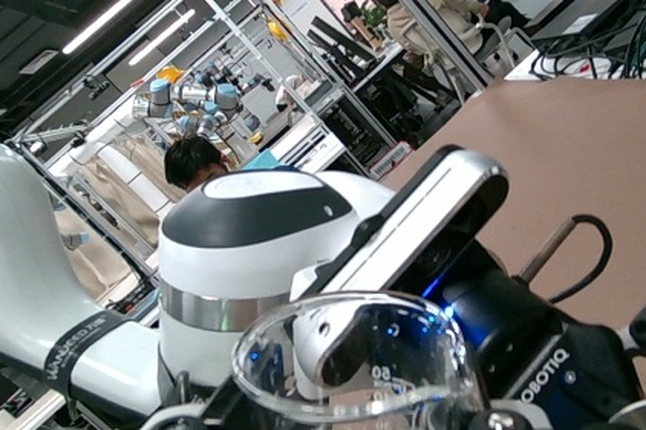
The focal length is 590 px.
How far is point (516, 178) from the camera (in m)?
0.86
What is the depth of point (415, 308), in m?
0.14
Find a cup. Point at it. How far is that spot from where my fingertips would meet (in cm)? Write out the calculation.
Where the fingertips would meet: pixel (361, 368), depth ≈ 16.4 cm
Cup: pixel (360, 383), depth ≈ 15.0 cm
Ahead = object depth − fingertip depth = 15.0 − 16.4 = -1.4 cm
Right of the fingertips ≈ 0.1 cm
Down from the fingertips ≈ -0.1 cm
Total distance = √(ahead² + right² + down²) = √((-1.4)² + 0.1² + (-0.1)²) = 1.4 cm
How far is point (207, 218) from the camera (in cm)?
32.0
